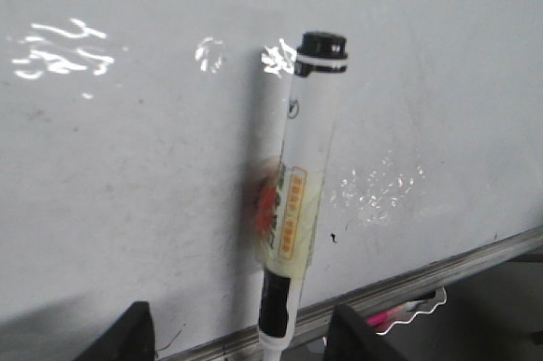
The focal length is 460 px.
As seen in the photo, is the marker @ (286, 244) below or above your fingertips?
Above

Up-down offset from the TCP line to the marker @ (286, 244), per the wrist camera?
Up by 0.004 m

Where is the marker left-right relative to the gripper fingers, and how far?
Right by 0.015 m

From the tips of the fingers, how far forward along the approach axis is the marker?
0.044 m

